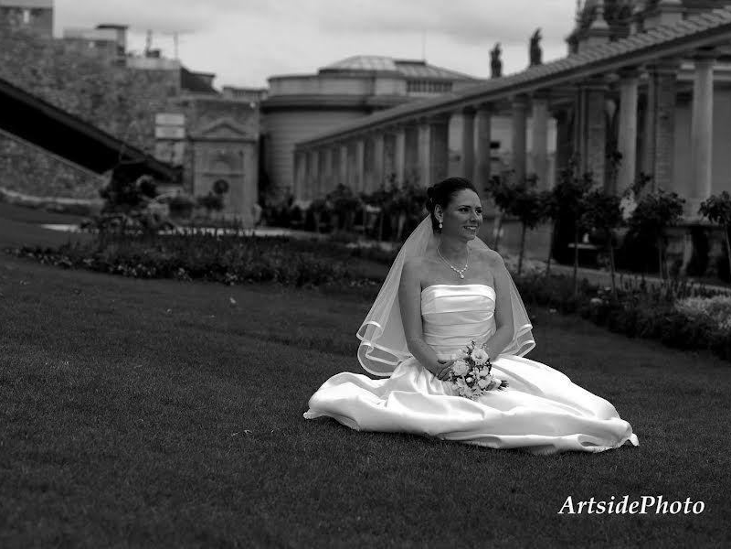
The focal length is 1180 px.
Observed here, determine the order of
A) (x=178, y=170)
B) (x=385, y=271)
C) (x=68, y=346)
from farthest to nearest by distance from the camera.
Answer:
(x=178, y=170), (x=385, y=271), (x=68, y=346)

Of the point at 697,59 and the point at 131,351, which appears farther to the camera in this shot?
the point at 697,59

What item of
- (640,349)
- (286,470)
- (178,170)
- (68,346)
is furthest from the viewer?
(178,170)

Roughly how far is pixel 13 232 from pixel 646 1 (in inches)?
884

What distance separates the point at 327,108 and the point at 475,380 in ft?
203

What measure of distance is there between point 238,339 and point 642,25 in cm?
2878

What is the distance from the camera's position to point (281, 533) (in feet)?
17.3

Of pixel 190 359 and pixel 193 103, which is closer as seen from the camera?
pixel 190 359

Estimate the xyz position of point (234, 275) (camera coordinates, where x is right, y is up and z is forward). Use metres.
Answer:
(-2.11, -0.02, 19.06)

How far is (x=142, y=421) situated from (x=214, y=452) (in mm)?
767

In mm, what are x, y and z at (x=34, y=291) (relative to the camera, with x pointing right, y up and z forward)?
(-3715, -190, 13284)

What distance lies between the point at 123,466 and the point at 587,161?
25242 millimetres

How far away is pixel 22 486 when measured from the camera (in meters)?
5.50

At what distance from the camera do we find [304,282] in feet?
63.8

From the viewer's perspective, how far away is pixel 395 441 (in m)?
7.21

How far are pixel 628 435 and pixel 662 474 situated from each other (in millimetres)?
757

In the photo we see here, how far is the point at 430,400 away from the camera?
24.2 feet

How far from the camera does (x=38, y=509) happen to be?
5.20 m

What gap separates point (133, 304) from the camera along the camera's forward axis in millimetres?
13858

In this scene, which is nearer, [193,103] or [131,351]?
[131,351]

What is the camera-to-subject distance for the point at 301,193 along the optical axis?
67.0 metres

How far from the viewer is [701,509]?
20.0ft

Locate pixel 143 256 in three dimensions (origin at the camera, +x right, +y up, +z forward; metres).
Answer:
(-3.61, 0.29, 19.21)
